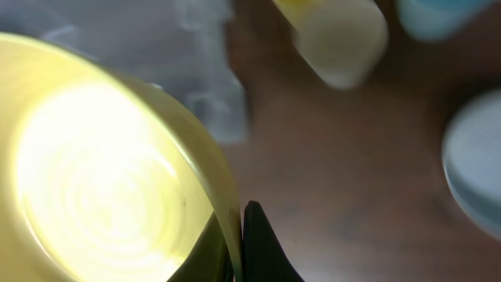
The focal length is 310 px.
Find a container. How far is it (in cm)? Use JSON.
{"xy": [492, 136], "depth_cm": 28.5}
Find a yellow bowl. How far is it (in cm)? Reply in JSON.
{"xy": [84, 178], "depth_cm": 11.5}
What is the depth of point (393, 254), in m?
0.296
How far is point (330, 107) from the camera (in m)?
0.342
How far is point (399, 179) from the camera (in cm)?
30.6
